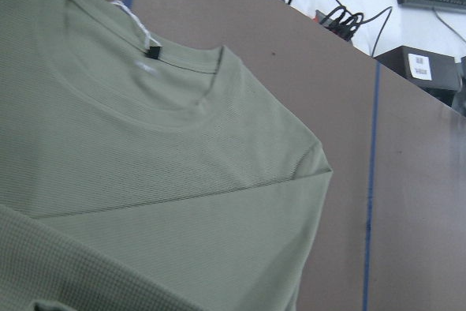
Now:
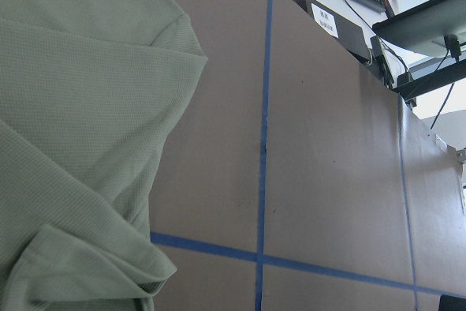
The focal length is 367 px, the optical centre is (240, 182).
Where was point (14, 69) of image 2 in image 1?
[220, 228]
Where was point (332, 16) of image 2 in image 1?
[427, 57]
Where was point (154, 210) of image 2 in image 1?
[297, 302]
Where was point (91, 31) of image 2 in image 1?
[257, 179]
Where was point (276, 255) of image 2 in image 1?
out of view
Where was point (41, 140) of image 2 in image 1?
[236, 274]
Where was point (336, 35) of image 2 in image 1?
[429, 78]
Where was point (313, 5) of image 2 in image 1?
[410, 54]
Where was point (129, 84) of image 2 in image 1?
[282, 213]
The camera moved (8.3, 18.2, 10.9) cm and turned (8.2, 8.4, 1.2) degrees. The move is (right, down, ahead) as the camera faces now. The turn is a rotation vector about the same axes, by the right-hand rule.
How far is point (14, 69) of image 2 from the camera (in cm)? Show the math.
Match in image 1: (220, 228)
Lens distortion: small
Without the rotation = (220, 228) rotated by (-8.2, -8.4, -1.2) degrees = (165, 285)
Shift in y = 285 - 69 = 216 px
Pixels from centre = 285 - 182 = 103 px
Depth = (focal length × move down - pixels from centre × move ahead) / shift = (367 × 18.2 - 103 × 10.9) / 216 = (6679.4 - 1122.7) / 216 = 5556.7 / 216 = 25.7 cm
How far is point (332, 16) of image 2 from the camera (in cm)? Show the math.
Match in image 1: (427, 57)
Lens distortion: small
Without the rotation = (427, 57) rotated by (-8.2, -8.4, -1.2) degrees = (356, 116)
Shift in y = 116 - 16 = 100 px
Pixels from centre = 116 - 182 = -66 px
Depth = (focal length × move down - pixels from centre × move ahead) / shift = (367 × 18.2 - (-66) × 10.9) / 100 = (6679.4 - (-719.4)) / 100 = 7398.8 / 100 = 74.0 cm
